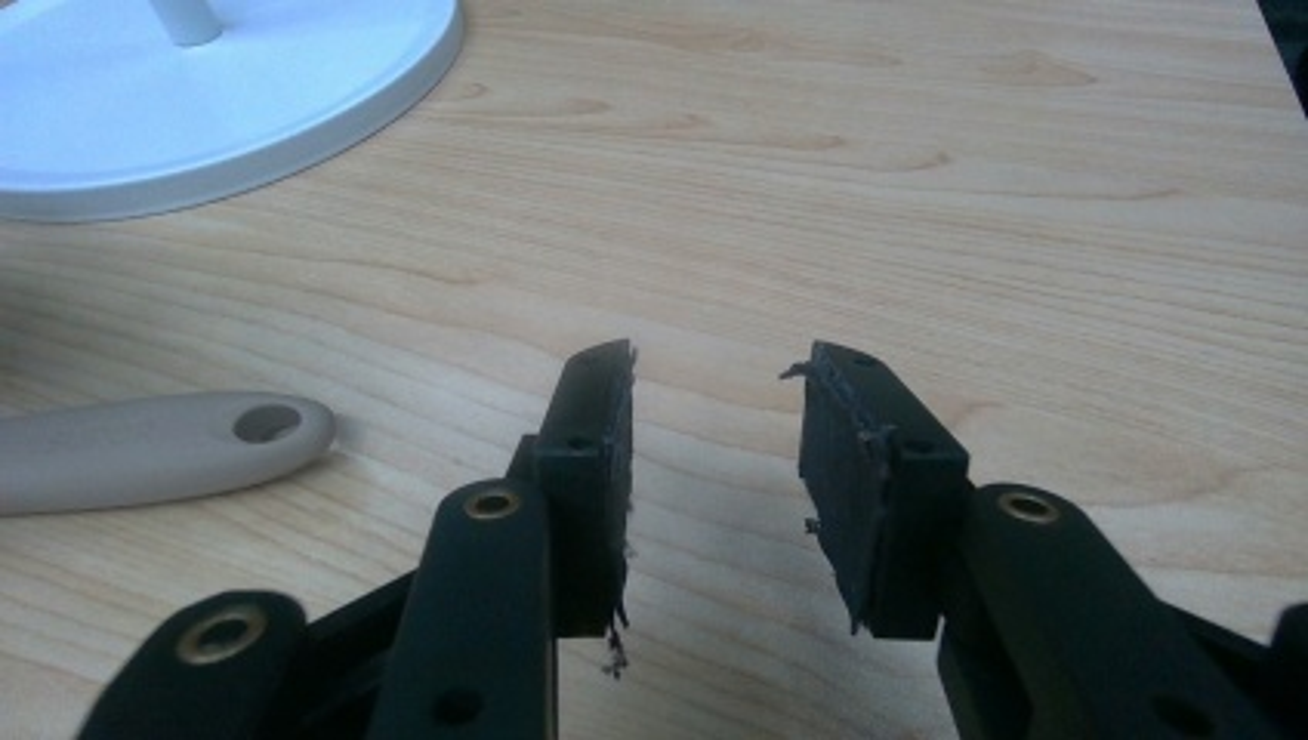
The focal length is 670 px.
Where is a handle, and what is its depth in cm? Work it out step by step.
Pixel: (165, 448)
Edge pixels: (159, 400), (171, 498)
Apparent size = √((171 - 159)² + (498 - 400)²) = 99 px
Physical size ≈ 2.2 cm
Depth = focal length × physical size / apparent size = 670 × 2.2 / 99 = 14.9 cm
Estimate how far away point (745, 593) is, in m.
0.130
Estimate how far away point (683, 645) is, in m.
0.125
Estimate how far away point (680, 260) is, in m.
0.189
